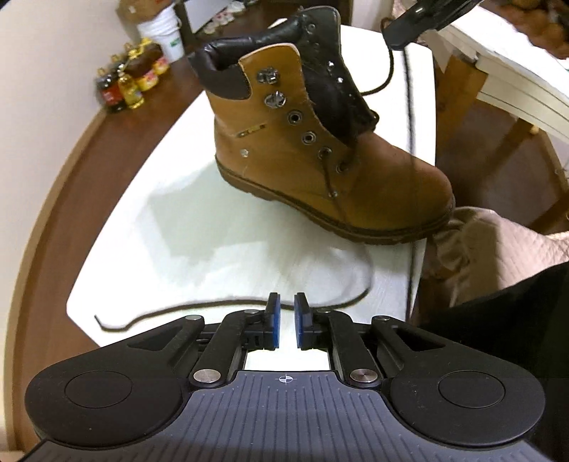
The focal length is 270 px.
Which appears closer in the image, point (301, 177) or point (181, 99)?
point (301, 177)

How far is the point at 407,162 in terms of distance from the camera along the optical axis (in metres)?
0.242

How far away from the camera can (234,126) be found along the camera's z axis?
0.681 feet

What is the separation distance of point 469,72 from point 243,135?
610mm

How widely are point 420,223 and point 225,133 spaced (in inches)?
8.21

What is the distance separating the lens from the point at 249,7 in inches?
78.75

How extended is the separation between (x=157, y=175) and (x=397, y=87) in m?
0.417

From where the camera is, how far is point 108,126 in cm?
133.5

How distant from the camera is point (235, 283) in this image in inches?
10.52

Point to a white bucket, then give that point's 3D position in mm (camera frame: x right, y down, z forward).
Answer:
[162, 32], at (-861, -1438, 1331)

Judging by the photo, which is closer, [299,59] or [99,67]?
[299,59]

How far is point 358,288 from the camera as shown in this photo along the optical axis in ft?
0.844

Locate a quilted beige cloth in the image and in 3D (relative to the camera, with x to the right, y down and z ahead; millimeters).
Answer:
(498, 248), at (523, 35, 492)

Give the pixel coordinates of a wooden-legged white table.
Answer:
(515,92)

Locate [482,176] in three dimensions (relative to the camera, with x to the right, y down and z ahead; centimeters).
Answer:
(103.1, -30.0, 107.3)

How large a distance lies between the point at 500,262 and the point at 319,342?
63.4cm

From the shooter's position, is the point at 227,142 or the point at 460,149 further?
the point at 460,149

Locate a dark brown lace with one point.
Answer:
(329, 185)

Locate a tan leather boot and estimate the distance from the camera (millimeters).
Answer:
(320, 160), 214 millimeters

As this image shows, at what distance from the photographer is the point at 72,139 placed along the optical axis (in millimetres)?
1165

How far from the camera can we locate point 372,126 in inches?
9.09

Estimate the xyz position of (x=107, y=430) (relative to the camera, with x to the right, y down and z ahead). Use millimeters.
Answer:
(-36, 40, 34)
